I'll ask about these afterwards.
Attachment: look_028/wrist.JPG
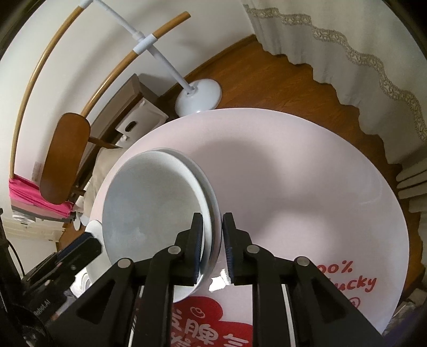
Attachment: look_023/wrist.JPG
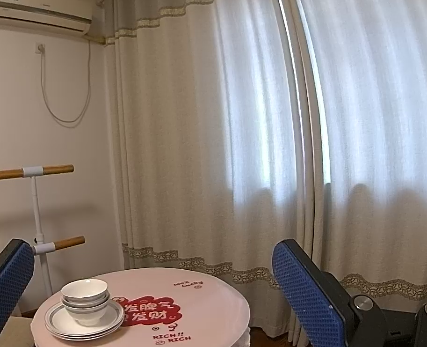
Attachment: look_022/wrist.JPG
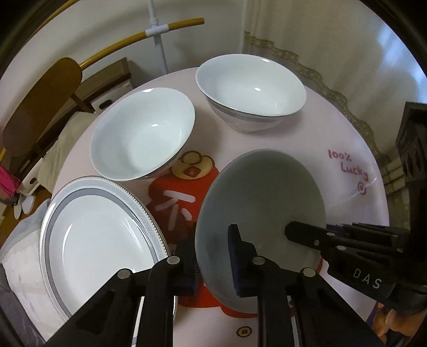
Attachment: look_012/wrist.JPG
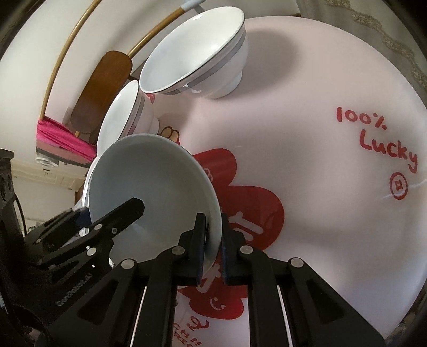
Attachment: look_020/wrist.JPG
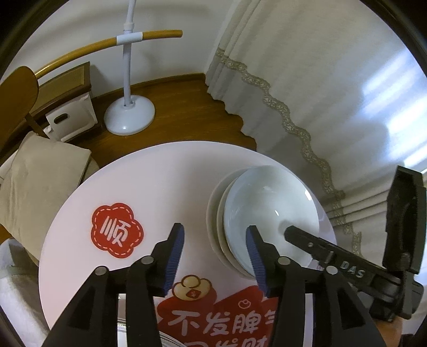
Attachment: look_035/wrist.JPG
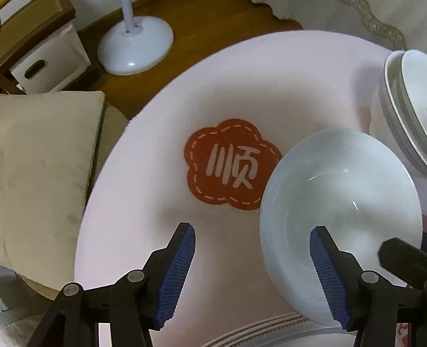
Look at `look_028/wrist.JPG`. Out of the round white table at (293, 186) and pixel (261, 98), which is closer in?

the round white table at (293, 186)

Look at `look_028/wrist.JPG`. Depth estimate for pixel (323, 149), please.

5.2in

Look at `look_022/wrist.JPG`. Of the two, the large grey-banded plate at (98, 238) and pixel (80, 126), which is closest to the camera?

the large grey-banded plate at (98, 238)

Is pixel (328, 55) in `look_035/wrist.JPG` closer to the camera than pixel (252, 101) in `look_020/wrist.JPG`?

yes

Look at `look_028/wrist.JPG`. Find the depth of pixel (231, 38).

38.9in

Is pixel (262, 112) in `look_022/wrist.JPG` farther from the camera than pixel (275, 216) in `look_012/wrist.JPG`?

yes

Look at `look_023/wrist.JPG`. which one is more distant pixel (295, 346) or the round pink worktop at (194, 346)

pixel (295, 346)

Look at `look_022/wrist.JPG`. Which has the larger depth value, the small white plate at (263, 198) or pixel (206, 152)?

pixel (206, 152)

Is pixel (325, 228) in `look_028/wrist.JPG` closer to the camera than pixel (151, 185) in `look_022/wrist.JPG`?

yes

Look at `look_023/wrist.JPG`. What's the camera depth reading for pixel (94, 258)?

79.8in

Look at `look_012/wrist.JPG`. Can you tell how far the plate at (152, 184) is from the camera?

5.6in

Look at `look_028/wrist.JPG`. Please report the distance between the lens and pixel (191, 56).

40.7in

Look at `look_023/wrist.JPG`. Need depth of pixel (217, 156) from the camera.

61.9in

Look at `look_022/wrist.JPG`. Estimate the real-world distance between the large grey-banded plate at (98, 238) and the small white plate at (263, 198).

7.3in

